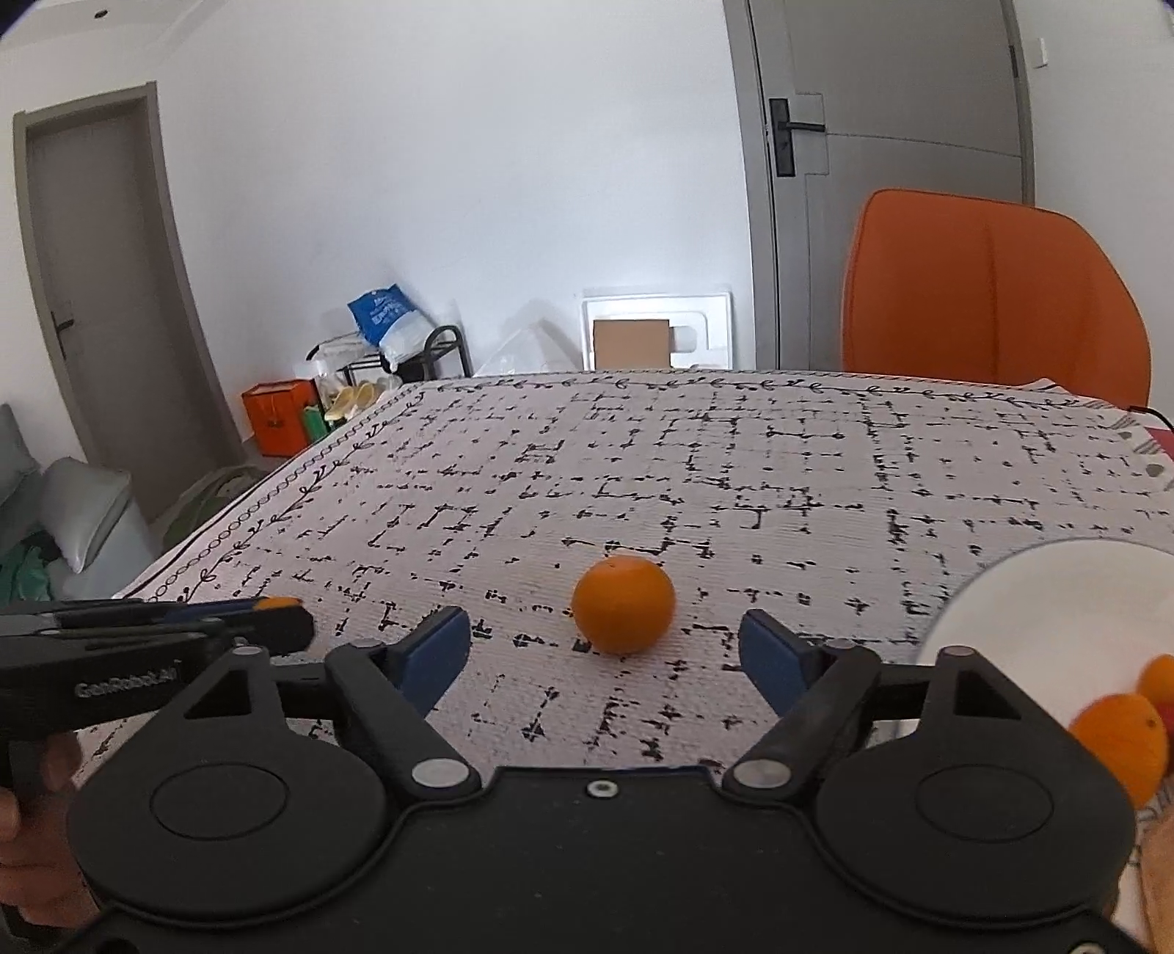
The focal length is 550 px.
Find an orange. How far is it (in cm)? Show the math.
Pixel: (625, 601)
Edges: (586, 638), (662, 569)
Size in the image = sqrt((662 - 586)**2 + (638 - 569)**2) = 103 px
Actual size ~ 3.8 cm
Depth = focal length * actual size / size in the image = 550 * 3.8 / 103 = 20.3 cm
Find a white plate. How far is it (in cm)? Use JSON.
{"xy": [1045, 621], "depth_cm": 14.2}
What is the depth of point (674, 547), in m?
0.247
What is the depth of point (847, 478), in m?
0.274
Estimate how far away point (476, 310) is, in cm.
179.1
